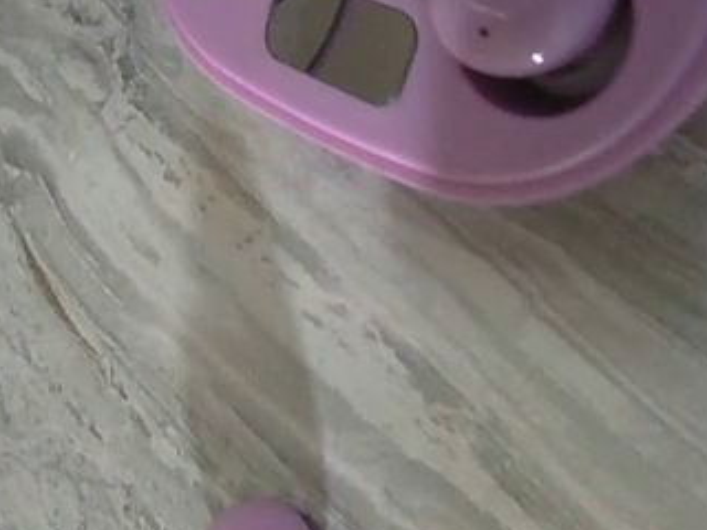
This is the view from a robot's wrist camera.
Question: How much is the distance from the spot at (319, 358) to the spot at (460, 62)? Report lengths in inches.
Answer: Roughly 1.9 inches in a straight line.

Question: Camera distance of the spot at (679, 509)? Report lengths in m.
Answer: Depth: 0.090 meters.

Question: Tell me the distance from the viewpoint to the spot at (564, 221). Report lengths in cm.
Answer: Its depth is about 9.0 centimeters.

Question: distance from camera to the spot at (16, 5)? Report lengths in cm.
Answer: Depth: 12.6 centimeters.

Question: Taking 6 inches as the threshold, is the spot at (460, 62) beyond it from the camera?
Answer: No.

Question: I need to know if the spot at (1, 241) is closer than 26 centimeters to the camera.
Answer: Yes.

